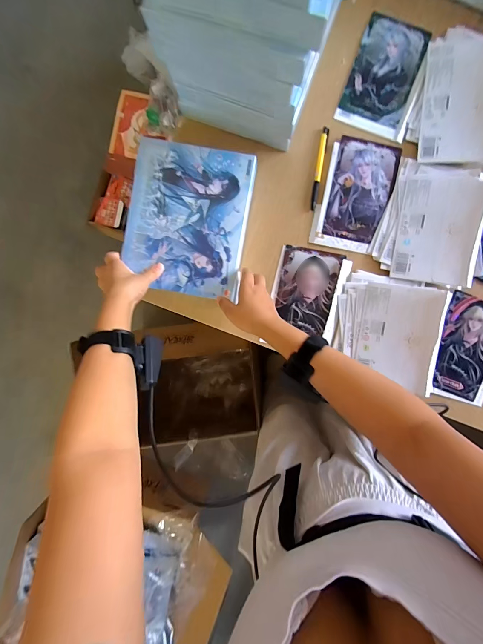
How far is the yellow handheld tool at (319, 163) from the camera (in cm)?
51.2
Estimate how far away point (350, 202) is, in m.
0.512
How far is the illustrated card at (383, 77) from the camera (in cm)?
50.9
